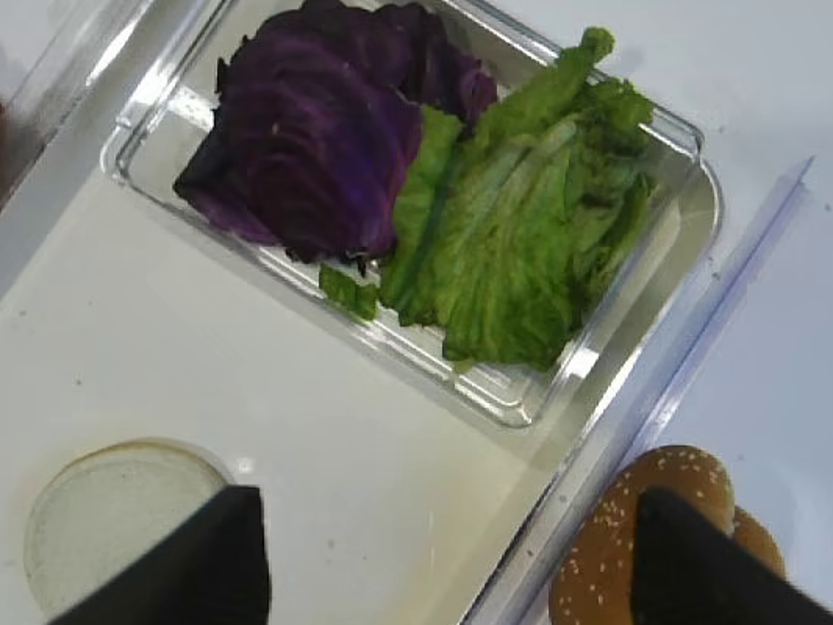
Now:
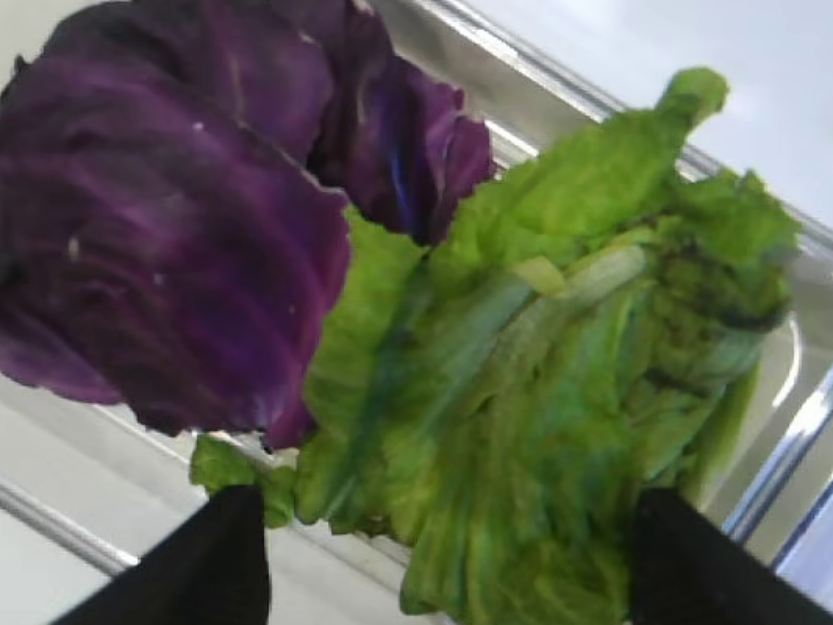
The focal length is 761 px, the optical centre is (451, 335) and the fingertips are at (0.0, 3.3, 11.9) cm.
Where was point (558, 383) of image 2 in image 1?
[534, 202]
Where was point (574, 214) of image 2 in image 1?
[540, 107]
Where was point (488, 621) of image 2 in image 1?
[495, 348]
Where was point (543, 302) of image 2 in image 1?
[525, 162]
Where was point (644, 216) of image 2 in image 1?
[576, 108]
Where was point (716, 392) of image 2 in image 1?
[617, 203]
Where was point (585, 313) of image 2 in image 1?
[547, 162]
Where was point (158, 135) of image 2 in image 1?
[325, 69]
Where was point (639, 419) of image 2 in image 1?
[577, 226]
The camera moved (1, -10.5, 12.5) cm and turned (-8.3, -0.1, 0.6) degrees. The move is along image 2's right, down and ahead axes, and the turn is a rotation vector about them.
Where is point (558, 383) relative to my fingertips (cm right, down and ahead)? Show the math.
In image 1: (534, 202)
Lens distortion: small
Corrected for the turn = (534, 202) rotated by (8.3, 0.1, -0.6) degrees = (536, 84)
Disparity in y = 84 − 383 = -299 px
Pixels from centre = 84 − 335 = -251 px
Depth = (focal length × move down − pixels from centre × move ahead) / disparity = (761 × (-10.5) − (-251) × 12.5) / (-299) = (-7990.5 − (-3137.5)) / (-299) = -4853 / (-299) = 16.2 cm
Right of the camera = (x − centre x) × depth / focal length = (558 − 451) × 16.2 / 761 = 2.3 cm
Down from the camera = (y − centre y) × depth / focal length = (383 − 335) × 16.2 / 761 = 1.0 cm
Offset = (right, down, depth) − fingertips = (2.3, 1.0, 16.2) − (0.0, 3.3, 11.9) = (2.3, -2.3, 4.3) cm
Between the fingers? no
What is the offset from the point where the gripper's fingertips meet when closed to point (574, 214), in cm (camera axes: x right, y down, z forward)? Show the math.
In image 1: (540, 107)
Lens distortion: small
Corrected for the turn = (540, 107) rotated by (8.3, 0.1, -0.6) degrees = (543, -21)
Disparity in y = -21 − 214 = -235 px
Pixels from centre = -21 − 335 = -356 px
Depth = (focal length × move down − pixels from centre × move ahead) / disparity = (761 × (-10.5) − (-356) × 12.5) / (-235) = (-7990.5 − (-4450)) / (-235) = -3540.5 / (-235) = 15.1 cm
Right of the camera = (x − centre x) × depth / focal length = (574 − 451) × 15.1 / 761 = 2.4 cm
Down from the camera = (y − centre y) × depth / focal length = (214 − 335) × 15.1 / 761 = -2.4 cm
Offset = (right, down, depth) − fingertips = (2.4, -2.4, 15.1) − (0.0, 3.3, 11.9) = (2.4, -5.7, 3.2) cm
Between the fingers? no
